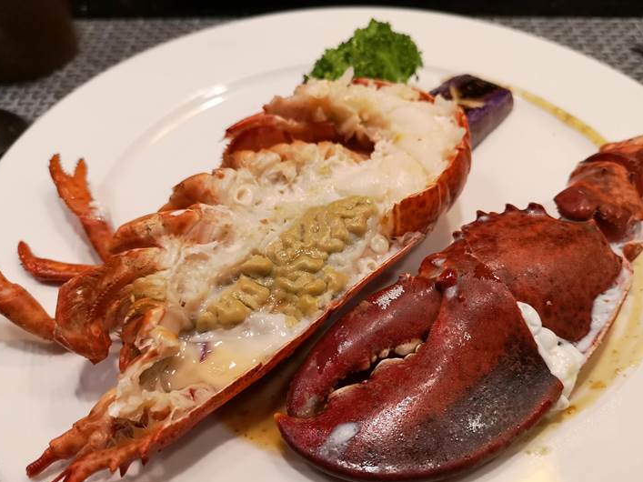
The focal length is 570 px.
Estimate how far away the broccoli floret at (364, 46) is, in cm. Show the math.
Opposite edges: (314, 63), (422, 65)
Real size: about 5.5 cm
Size in pixels = sqrt((422 - 314)^2 + (65 - 63)^2) = 108 px
Depth = focal length * real size / size in pixels = 570 * 5.5 / 108 = 29.0 cm
